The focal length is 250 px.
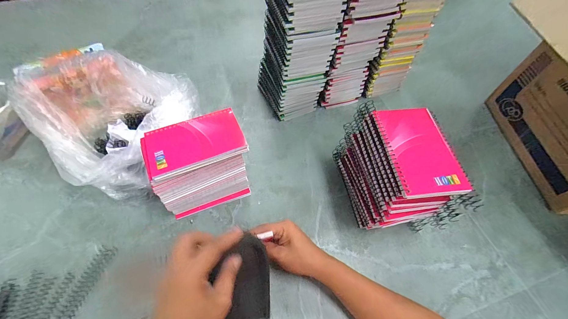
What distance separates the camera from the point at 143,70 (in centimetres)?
47.0

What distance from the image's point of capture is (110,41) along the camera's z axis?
2.186 ft

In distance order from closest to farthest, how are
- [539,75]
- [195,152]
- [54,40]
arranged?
1. [195,152]
2. [539,75]
3. [54,40]

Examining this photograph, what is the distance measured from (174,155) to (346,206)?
28.9cm

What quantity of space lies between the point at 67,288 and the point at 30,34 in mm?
699

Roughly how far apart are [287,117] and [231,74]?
0.663 ft

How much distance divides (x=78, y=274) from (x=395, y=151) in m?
0.483

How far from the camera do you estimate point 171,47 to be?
66.9 cm

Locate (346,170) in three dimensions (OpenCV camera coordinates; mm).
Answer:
(109, 19, 427)

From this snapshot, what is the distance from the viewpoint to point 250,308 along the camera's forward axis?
0.967ft

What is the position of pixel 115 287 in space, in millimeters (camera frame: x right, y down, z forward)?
(-248, 188, 361)

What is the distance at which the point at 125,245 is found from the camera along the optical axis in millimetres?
390

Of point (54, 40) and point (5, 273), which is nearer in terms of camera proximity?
point (5, 273)

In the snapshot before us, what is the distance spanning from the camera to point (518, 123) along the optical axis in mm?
496

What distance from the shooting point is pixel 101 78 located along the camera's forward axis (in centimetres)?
45.2

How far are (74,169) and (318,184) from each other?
0.401 meters

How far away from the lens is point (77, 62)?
1.423ft

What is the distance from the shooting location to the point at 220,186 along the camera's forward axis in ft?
1.314

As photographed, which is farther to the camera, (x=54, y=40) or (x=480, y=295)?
(x=54, y=40)

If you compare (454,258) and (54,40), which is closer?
(454,258)

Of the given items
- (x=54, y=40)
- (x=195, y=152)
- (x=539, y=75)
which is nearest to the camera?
(x=195, y=152)

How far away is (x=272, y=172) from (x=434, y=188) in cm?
26.6

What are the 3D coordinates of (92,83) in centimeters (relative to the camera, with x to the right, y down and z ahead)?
(-35.2, -14.1, 45.1)
